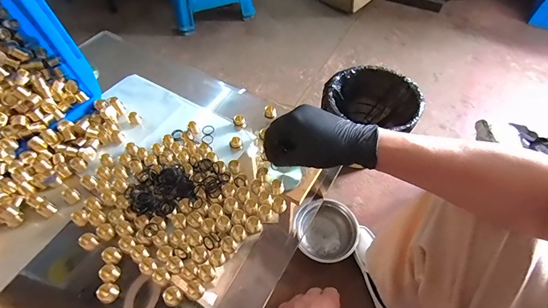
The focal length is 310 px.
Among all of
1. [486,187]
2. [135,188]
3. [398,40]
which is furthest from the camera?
[398,40]

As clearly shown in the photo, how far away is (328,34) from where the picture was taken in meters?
1.526

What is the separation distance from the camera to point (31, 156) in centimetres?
45.3

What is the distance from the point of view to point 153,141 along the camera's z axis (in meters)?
0.507

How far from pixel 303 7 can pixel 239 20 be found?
339 millimetres

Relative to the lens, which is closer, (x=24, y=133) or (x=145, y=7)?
(x=24, y=133)

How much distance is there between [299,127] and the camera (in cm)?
38.9

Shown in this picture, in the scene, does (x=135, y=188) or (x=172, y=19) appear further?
(x=172, y=19)

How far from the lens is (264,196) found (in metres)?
0.430

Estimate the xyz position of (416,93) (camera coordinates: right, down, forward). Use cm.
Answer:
(42.0, -17.9, 90.3)

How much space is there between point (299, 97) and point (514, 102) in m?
0.863

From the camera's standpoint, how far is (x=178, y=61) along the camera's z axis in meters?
1.258

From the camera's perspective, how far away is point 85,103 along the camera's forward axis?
50.5 cm

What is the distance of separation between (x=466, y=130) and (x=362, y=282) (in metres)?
0.722

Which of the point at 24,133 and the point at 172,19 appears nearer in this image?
the point at 24,133

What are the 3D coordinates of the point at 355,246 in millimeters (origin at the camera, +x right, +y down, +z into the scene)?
(226, 256, 841)

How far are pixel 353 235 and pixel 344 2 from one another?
3.868 ft

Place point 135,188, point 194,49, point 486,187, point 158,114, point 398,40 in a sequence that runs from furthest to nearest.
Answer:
point 398,40
point 194,49
point 158,114
point 135,188
point 486,187

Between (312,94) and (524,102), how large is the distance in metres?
0.844

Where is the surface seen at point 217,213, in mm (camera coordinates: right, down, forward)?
(-78, 82, 419)

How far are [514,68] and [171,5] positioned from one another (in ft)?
5.282

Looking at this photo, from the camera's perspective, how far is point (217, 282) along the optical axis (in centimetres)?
80.2

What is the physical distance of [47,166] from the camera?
450mm
